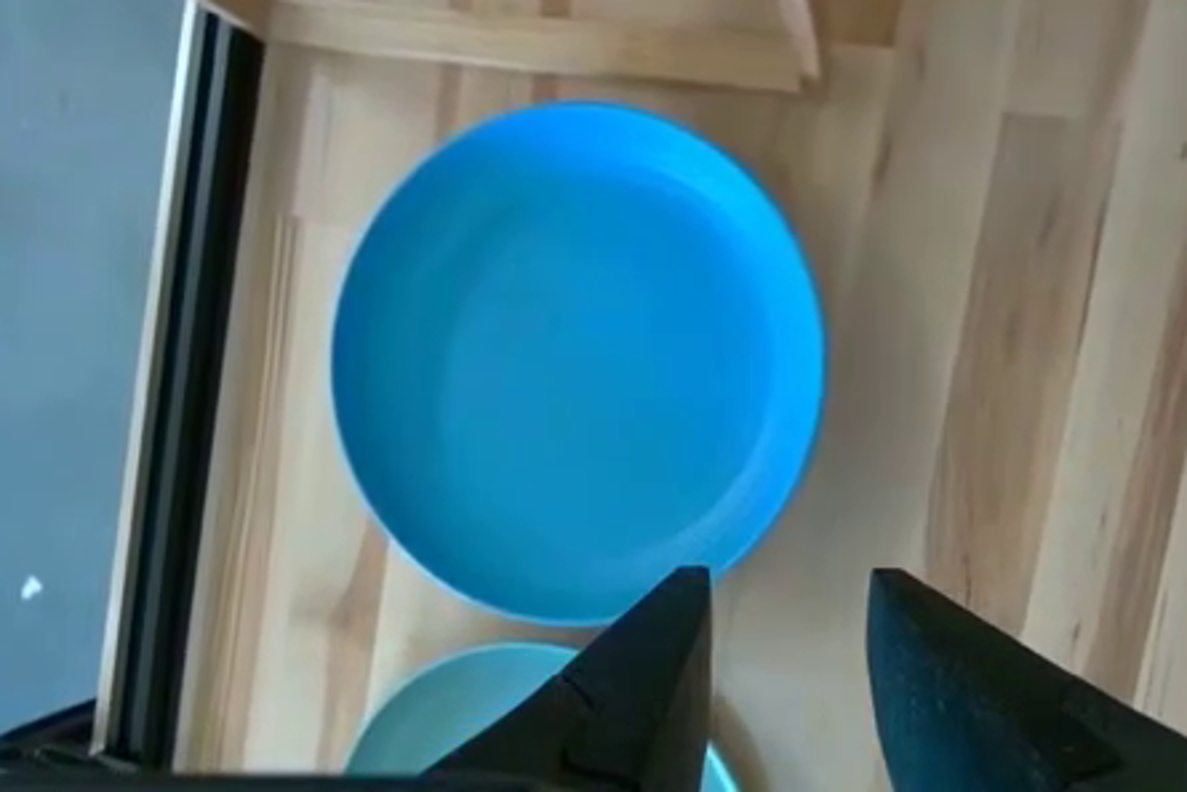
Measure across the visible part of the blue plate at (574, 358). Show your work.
Real size ≈ 19.7 cm
Edges: (345, 458), (804, 262)
Apparent size = √((804 - 345)² + (458 - 262)²) = 499 px
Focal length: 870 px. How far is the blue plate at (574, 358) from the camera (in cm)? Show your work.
Distance from the camera = focal length · real size / apparent size = 870 · 19.7 / 499 = 34.3 cm
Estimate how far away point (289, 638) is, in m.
0.39
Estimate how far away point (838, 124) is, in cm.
33.7
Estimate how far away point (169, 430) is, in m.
0.38
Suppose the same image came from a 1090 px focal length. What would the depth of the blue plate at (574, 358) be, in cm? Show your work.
Distance from the camera = focal length · real size / apparent size = 1090 · 19.7 / 499 = 43.0 cm
